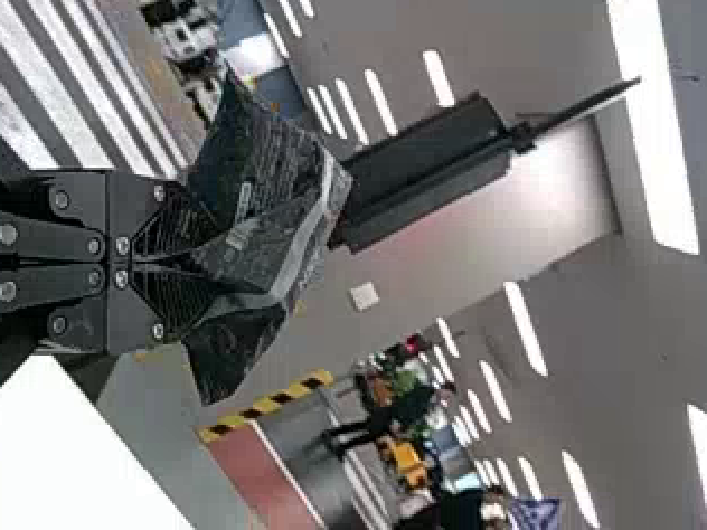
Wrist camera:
Operator: Which one is deeper in the image, the spot at pixel <632, 155> or the spot at pixel <104, 137>?
Robot: the spot at pixel <104, 137>
Operator: dist the spot at pixel <368, 267> to the spot at pixel <609, 289>?
Robot: 170 cm
Operator: Guess how far the spot at pixel <470, 52> is from the lens.
Robot: 353 cm
Operator: Based on this photo, what's the distance between the spot at pixel <206, 48> and the spot at pixel <104, 137>?
Robot: 649 cm
Operator: does the spot at pixel <206, 48> sit closer to the lens than the spot at pixel <368, 267> does
Write 1 for yes and 0 for no.
Robot: 0
Operator: the depth at the spot at pixel <609, 289>?
Robot: 311 cm
